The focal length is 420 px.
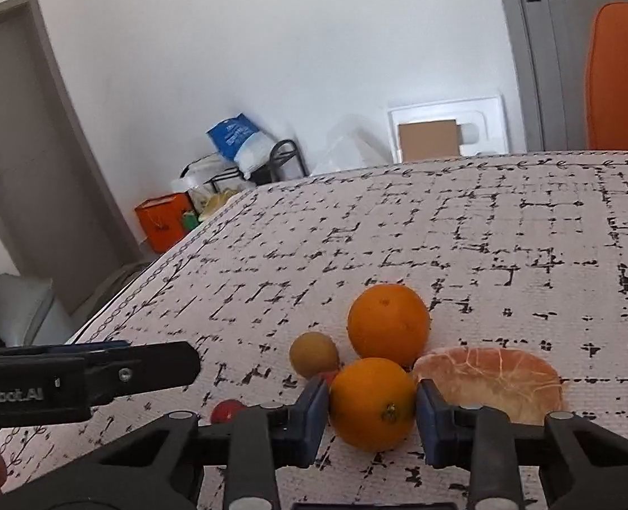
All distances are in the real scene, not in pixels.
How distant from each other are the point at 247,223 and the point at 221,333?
0.619 feet

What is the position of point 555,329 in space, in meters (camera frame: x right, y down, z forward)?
(0.118, 0.036, 0.179)

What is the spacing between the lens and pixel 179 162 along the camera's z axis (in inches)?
91.17

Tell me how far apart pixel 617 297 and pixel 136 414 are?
0.952 ft

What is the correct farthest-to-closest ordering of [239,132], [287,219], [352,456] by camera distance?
1. [239,132]
2. [287,219]
3. [352,456]

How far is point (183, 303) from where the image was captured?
33.9cm

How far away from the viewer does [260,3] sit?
5.259ft

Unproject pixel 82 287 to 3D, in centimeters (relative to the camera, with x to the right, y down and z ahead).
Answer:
(-152.9, 17.7, 245.0)

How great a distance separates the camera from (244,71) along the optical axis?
6.012 feet

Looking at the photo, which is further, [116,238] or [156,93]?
[116,238]

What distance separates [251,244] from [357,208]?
0.104 meters

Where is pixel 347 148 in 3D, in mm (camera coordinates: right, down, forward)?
(124, -423, 1624)

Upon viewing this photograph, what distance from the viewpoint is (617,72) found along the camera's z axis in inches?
16.77

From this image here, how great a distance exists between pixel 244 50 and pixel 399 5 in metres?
0.746

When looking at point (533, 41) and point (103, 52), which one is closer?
point (533, 41)

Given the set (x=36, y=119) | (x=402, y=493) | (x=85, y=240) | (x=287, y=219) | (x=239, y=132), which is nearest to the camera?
(x=402, y=493)

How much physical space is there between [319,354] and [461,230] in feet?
0.476

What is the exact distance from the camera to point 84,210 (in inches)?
96.52

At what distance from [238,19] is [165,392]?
1.872 m

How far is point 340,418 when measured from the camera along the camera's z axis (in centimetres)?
13.0

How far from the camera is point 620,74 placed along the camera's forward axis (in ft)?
1.395

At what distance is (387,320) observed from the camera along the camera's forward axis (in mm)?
188

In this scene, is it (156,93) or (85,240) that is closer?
(156,93)
